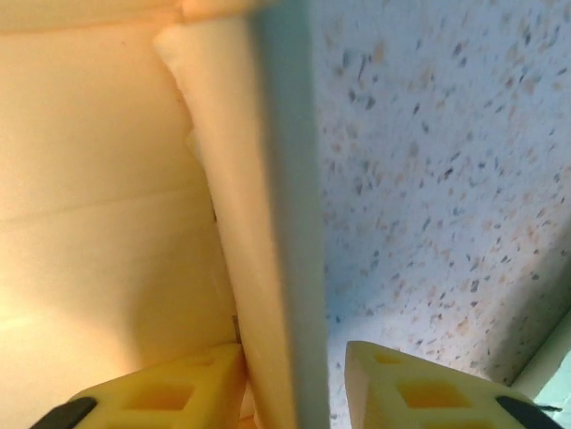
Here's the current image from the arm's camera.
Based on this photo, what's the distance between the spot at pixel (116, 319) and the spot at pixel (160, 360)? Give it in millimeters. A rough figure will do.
16 mm
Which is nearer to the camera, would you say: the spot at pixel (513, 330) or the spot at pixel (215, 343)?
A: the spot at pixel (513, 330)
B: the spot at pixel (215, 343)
B
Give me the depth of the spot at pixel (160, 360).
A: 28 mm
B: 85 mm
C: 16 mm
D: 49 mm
B
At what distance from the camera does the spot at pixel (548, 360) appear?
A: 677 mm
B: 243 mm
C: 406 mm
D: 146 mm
D
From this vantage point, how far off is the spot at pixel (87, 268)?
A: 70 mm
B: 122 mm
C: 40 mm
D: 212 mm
A
